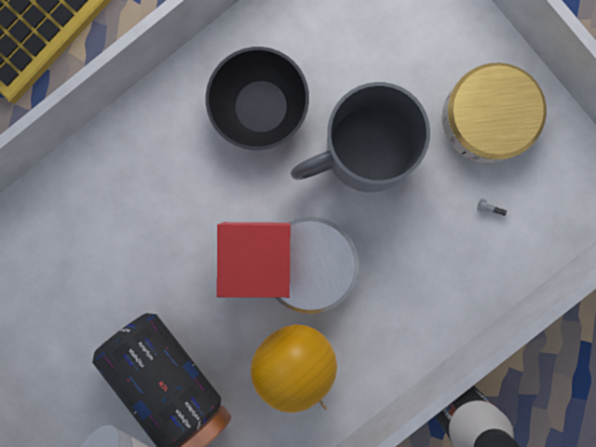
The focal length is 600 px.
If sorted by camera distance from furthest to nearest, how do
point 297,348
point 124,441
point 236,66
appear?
point 236,66, point 297,348, point 124,441

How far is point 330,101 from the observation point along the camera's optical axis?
1.828ft

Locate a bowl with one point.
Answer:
(257, 98)

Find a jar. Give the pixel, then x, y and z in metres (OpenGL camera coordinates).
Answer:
[161, 385], at (-0.112, -0.133, -0.491)

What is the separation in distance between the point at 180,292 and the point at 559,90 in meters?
0.40

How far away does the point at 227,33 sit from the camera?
56.3 cm

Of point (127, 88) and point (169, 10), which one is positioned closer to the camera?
point (169, 10)

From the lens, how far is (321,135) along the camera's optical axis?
0.56m

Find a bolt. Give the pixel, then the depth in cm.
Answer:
(490,208), 54.0 cm

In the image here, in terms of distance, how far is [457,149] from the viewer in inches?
21.28

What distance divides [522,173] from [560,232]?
0.06 meters

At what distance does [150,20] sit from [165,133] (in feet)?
0.36

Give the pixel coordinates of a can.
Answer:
(494, 113)

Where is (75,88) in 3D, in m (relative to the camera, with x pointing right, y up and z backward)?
(-0.185, 0.112, -0.496)

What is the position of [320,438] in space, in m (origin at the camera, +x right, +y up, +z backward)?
(0.021, -0.198, -0.549)

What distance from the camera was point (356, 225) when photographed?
553 millimetres

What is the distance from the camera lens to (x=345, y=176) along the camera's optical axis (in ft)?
1.62

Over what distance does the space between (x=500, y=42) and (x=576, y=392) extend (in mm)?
329

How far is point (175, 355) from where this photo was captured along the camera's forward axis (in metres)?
0.51

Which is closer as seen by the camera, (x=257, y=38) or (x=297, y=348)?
(x=297, y=348)

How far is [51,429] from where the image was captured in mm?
560
